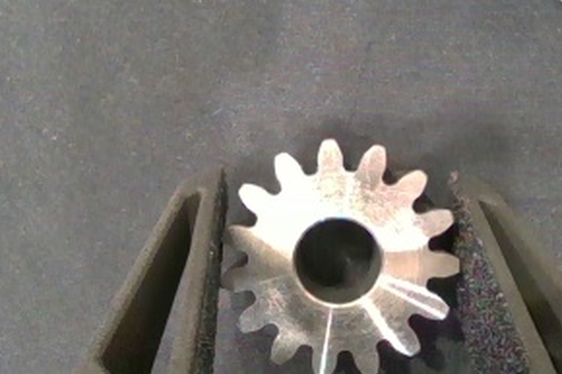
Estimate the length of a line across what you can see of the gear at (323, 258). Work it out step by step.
Real size ≈ 3.9 cm
Edges: (246, 255), (459, 265)
Size in the image = √((459 − 246)² + (265 − 255)²) = 213 px
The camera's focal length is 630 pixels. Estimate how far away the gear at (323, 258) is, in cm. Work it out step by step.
Distance = focal length × real size ÷ size in the image = 630 × 3.9 ÷ 213 = 11.5 cm
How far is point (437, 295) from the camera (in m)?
0.113
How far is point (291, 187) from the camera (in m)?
0.114
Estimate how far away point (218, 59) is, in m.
0.128
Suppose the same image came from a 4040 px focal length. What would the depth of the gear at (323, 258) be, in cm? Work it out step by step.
Distance = focal length × real size ÷ size in the image = 4040 × 3.9 ÷ 213 = 74.0 cm
